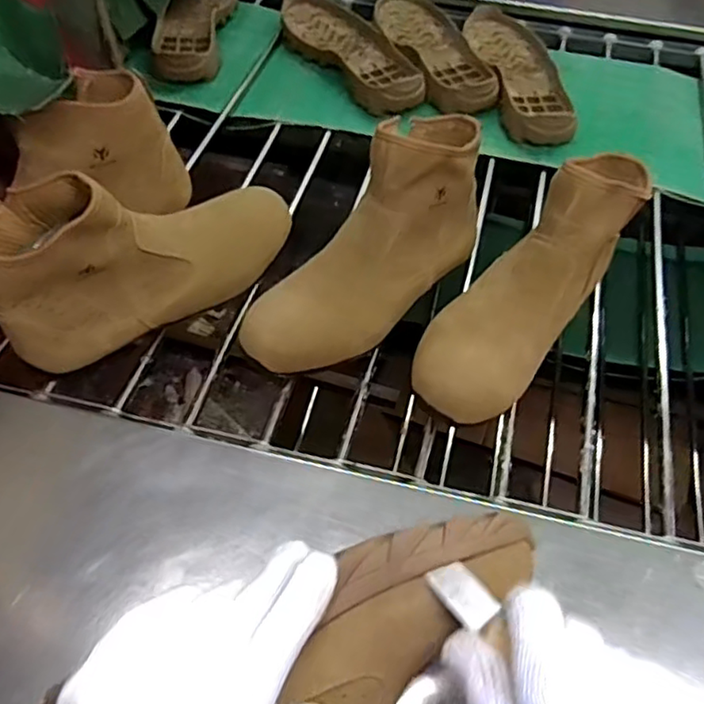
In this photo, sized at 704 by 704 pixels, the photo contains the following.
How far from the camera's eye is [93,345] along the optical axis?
56.3 centimetres

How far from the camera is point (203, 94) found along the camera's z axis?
2.859 feet

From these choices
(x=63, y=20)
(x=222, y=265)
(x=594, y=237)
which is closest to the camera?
(x=594, y=237)

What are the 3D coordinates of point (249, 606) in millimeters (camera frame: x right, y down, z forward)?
(-55, 137, 342)

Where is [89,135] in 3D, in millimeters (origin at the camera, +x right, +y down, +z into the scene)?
(-238, -197, 577)

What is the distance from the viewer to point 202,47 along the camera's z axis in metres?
0.882

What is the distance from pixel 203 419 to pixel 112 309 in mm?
301

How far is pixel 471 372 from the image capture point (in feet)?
1.709

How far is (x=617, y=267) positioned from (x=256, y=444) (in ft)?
2.349

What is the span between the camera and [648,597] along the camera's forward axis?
1.472ft

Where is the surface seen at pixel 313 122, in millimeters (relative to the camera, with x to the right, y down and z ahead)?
(-50, -300, 818)

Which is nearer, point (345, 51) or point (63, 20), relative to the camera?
point (63, 20)

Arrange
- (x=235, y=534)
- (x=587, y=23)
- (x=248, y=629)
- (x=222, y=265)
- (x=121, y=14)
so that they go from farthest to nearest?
(x=587, y=23) > (x=121, y=14) > (x=222, y=265) > (x=235, y=534) > (x=248, y=629)

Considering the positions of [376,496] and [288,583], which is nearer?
[288,583]

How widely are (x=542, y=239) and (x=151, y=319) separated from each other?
358 mm

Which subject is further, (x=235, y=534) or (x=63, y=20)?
(x=63, y=20)

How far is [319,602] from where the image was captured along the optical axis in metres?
0.341

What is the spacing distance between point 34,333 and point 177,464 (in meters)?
0.166

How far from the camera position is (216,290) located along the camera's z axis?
609mm

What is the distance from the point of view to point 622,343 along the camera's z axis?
100.3 centimetres

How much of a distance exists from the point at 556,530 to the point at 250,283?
1.198ft

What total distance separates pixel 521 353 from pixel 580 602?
7.99 inches

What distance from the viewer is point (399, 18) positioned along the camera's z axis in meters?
0.933
